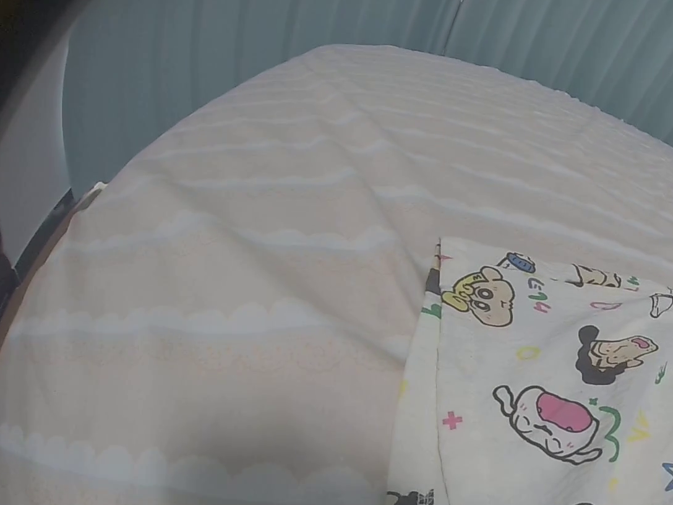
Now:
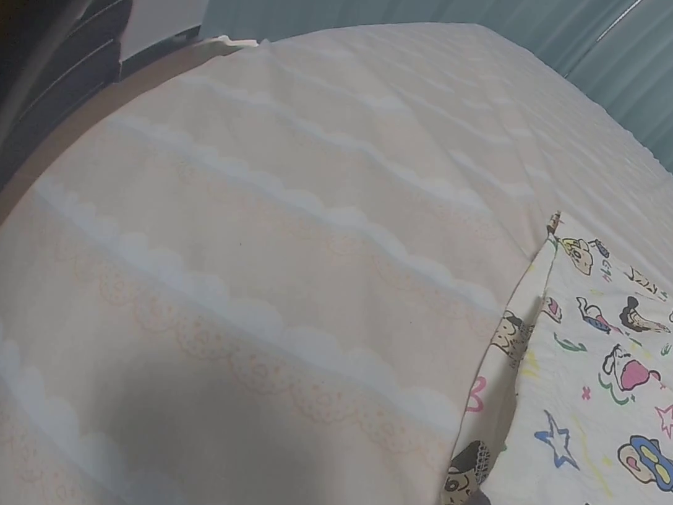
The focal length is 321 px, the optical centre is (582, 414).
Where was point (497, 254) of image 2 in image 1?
[350, 386]
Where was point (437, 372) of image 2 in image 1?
out of view
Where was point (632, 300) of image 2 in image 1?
[587, 331]
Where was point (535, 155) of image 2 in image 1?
[398, 167]
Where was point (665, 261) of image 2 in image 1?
[622, 222]
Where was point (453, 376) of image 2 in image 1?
out of view
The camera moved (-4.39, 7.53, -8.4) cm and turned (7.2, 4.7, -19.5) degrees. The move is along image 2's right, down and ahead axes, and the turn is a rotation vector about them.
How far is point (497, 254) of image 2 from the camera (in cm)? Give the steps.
Match in image 1: (350, 386)
Lens distortion: too large to triangulate
Depth by eye: about 19.6 cm
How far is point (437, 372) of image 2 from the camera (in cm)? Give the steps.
Match in image 1: out of view, so can't triangulate
Depth by eye: about 14.2 cm
